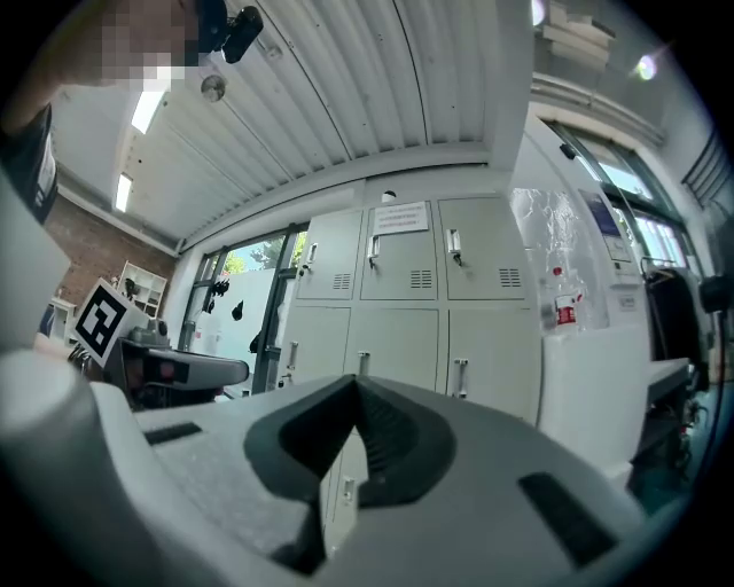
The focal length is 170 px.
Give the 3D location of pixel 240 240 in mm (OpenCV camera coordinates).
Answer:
(-1881, -842, 2385)

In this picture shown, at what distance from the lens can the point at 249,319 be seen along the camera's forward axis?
5.971ft

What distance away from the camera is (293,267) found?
1.745 metres

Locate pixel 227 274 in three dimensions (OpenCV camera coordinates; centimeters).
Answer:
(-203.5, -28.9, 231.8)

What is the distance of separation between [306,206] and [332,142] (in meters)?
0.686

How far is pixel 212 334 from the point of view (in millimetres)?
1309

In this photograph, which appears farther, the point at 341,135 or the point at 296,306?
the point at 341,135

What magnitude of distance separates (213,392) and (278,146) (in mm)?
1979

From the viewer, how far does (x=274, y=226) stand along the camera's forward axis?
203.8 centimetres

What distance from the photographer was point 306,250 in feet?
2.557

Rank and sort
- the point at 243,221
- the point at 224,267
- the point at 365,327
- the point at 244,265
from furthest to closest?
the point at 224,267
the point at 244,265
the point at 243,221
the point at 365,327

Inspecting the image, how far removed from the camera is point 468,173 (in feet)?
3.644

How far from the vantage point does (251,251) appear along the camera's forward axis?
226.2cm

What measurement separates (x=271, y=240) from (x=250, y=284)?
65.7cm

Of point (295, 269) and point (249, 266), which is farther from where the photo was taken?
point (249, 266)

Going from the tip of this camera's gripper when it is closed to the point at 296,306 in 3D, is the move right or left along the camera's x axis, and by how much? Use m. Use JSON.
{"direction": "left", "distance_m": 0.252}

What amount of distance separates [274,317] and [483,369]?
5.709 ft

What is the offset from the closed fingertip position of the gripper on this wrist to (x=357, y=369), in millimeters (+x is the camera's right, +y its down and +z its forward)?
(1, 193, 424)

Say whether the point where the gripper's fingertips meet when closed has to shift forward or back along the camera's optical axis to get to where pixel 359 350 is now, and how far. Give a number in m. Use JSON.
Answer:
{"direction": "forward", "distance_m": 0.443}

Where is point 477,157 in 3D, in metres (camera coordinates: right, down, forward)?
(0.973, -1.114, 1.045)

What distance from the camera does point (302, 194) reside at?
166.0 centimetres

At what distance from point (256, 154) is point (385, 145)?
4.209 feet

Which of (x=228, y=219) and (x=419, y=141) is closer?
(x=419, y=141)

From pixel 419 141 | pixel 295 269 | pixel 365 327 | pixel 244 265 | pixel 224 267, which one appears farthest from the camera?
pixel 224 267

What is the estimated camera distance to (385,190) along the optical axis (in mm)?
1330

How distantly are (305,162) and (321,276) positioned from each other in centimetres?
152.1

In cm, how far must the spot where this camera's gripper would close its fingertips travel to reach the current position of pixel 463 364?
46.7
